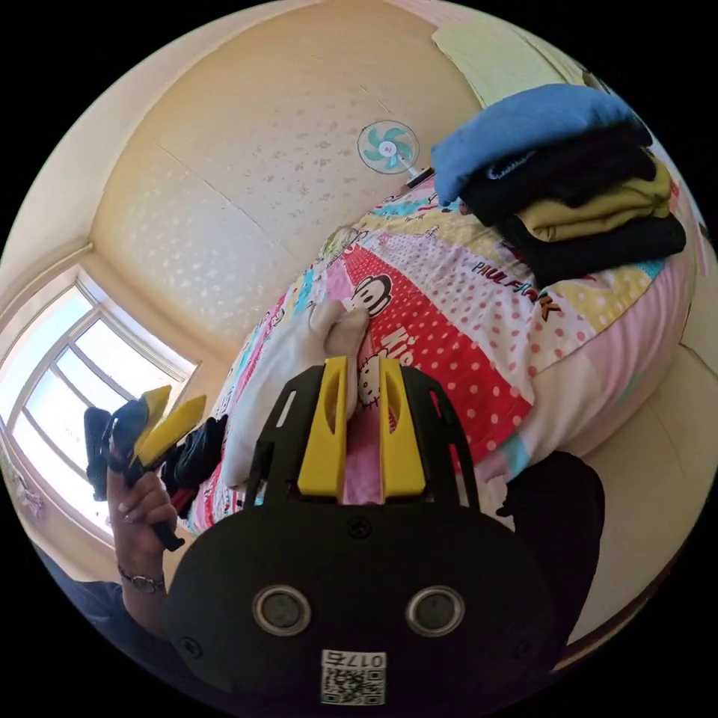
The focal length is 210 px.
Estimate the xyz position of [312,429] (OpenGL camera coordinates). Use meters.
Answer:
(-0.018, -0.024, -0.076)

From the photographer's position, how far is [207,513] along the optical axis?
369 mm

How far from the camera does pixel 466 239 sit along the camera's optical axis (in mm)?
282

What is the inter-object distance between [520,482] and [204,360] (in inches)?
83.17

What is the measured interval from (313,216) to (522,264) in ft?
4.66

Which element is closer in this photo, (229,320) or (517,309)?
(517,309)

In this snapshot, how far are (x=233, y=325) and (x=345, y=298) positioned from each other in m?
1.56

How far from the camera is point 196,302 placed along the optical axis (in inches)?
56.14

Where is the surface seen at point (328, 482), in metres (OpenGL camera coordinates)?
(-0.010, -0.037, -0.060)

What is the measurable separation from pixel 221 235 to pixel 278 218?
0.45 metres

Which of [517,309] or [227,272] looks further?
[227,272]

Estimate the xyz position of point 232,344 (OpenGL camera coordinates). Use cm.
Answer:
(-116.8, 20.1, -173.8)

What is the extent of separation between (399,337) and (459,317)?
7.9 centimetres

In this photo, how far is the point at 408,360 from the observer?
0.22 meters

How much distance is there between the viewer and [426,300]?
268 millimetres

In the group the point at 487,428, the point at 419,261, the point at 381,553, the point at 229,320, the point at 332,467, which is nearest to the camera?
the point at 381,553

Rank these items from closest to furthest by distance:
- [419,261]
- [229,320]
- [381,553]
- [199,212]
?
[381,553] → [419,261] → [199,212] → [229,320]

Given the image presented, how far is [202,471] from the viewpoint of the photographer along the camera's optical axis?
511 millimetres

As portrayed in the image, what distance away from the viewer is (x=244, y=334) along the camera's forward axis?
170.1 cm

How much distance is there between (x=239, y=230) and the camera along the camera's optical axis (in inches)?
45.22

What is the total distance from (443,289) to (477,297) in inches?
2.44

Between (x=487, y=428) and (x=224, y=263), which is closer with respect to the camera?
(x=487, y=428)

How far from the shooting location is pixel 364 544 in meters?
0.04
